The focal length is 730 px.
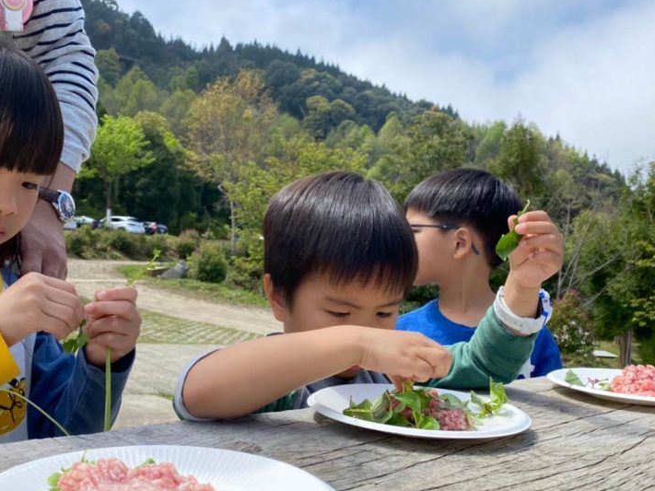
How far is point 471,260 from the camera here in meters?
3.45

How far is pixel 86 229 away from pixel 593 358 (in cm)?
2038

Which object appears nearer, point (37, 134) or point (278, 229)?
point (37, 134)

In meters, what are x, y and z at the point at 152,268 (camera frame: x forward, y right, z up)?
(1.58, -0.38, -0.05)

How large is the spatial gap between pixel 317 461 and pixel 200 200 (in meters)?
46.6

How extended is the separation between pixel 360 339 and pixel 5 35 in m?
1.28

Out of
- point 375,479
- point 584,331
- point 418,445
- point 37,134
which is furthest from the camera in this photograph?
point 584,331

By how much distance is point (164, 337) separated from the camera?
41.8 feet

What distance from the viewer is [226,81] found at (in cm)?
3948

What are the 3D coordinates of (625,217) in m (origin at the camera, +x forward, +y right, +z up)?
(13.51, 5.41, 0.49)

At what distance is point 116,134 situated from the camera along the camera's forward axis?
39.9 meters

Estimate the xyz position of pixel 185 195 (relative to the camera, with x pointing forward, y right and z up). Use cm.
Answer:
(4637, -904, 315)

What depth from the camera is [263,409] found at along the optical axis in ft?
6.46

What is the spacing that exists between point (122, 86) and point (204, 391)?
72.0 meters

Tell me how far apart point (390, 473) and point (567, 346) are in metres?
12.0

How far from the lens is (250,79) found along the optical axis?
1574 inches

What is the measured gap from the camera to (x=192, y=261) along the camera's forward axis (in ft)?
78.1

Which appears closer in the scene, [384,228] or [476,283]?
[384,228]

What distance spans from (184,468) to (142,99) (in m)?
68.0

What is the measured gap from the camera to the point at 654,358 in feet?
37.6

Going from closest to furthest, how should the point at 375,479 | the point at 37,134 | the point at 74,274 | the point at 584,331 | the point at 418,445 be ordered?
the point at 375,479 → the point at 418,445 → the point at 37,134 → the point at 584,331 → the point at 74,274

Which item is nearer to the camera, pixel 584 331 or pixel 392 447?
pixel 392 447

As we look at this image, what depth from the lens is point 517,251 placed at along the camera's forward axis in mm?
2050
